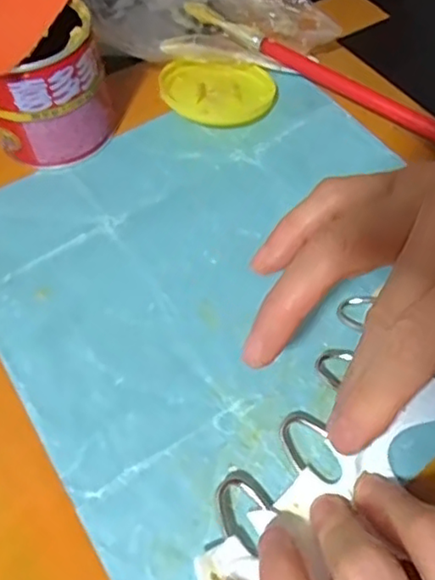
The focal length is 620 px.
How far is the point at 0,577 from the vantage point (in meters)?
0.243

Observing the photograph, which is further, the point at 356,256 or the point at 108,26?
the point at 108,26

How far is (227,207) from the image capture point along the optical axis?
12.71 inches

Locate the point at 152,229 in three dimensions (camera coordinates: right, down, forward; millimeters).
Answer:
(-33, -31, 318)

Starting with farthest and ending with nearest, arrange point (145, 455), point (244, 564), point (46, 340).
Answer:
1. point (46, 340)
2. point (145, 455)
3. point (244, 564)

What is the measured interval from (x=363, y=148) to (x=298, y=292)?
6.29 inches

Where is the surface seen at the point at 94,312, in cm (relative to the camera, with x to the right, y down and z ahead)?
(-5.6, 0.9, 29.7)

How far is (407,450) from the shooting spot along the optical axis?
0.826 ft

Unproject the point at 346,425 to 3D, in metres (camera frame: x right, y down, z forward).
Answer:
(0.042, 0.044, 0.209)

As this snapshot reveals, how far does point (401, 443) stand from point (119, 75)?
0.830 feet

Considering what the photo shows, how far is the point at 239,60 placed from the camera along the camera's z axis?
14.52 inches

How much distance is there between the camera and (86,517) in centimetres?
25.1

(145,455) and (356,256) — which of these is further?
(145,455)

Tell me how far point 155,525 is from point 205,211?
0.485 ft

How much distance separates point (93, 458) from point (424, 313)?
0.474 ft

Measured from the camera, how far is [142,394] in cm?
27.4

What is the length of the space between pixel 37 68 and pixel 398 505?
0.787 feet

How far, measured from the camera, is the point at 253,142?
34.5 centimetres

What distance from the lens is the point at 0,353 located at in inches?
11.37

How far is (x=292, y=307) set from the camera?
21.2cm

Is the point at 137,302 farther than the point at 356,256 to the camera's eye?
Yes

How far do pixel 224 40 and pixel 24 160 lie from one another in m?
0.140

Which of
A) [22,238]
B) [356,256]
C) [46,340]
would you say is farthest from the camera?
[22,238]
